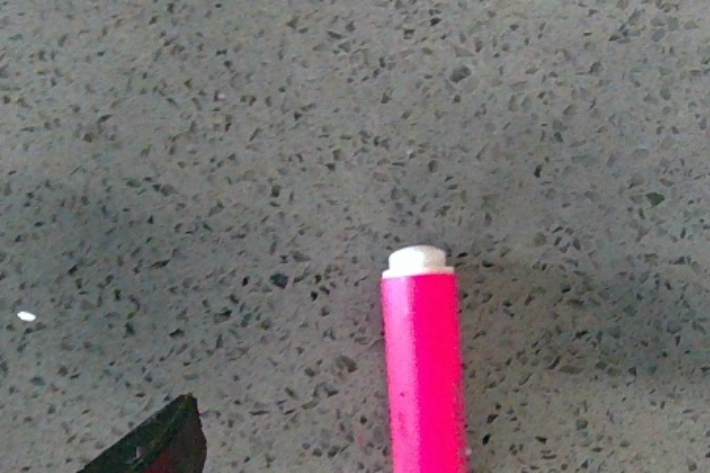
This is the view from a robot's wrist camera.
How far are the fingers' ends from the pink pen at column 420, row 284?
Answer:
about 32mm
